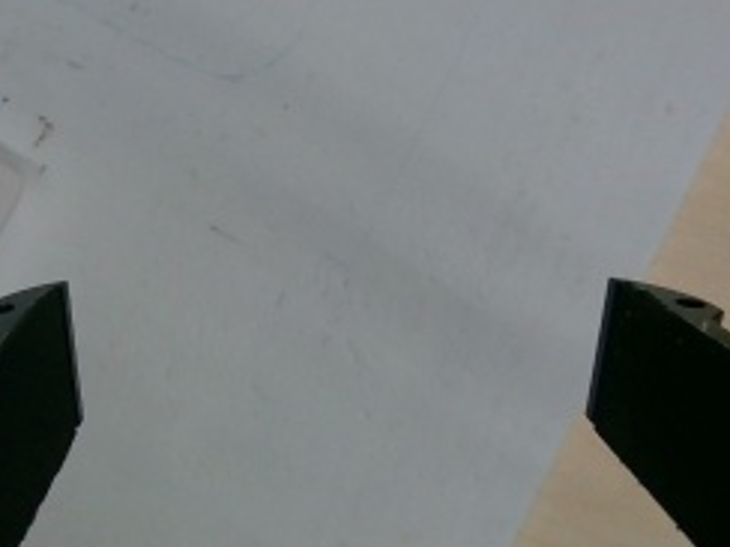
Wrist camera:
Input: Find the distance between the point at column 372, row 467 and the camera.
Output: 29.3 centimeters
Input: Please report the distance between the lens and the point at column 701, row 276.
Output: 32.8 centimeters
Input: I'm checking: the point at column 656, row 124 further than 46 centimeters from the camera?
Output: no
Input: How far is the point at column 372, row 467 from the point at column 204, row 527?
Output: 7.9 centimeters
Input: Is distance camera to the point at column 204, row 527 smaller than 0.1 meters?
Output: no
